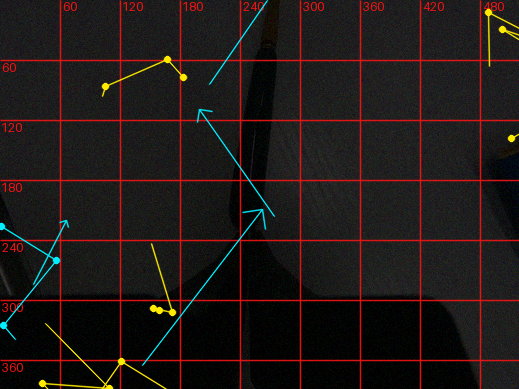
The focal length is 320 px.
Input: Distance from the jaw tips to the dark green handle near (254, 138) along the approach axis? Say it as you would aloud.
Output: three centimetres
